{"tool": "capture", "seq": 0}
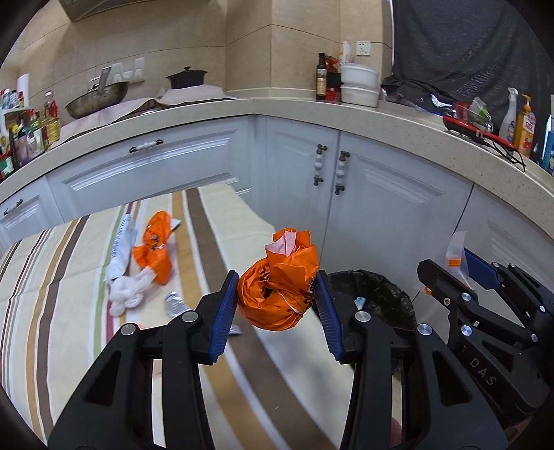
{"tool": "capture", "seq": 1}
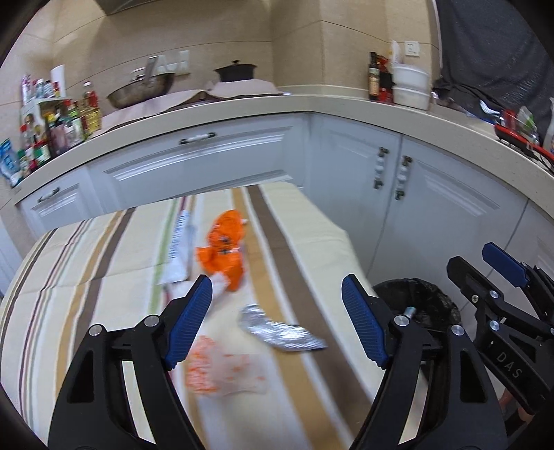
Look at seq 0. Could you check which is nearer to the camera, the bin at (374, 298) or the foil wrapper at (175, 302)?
foil wrapper
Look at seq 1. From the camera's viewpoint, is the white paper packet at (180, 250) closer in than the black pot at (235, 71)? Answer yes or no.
yes
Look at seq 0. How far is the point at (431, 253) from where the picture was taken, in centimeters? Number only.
37.7
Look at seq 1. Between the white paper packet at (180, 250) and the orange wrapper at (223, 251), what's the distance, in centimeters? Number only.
6.7
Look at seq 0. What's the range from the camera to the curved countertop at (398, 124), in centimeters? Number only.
32.4
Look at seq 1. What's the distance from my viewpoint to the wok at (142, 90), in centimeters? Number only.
55.2
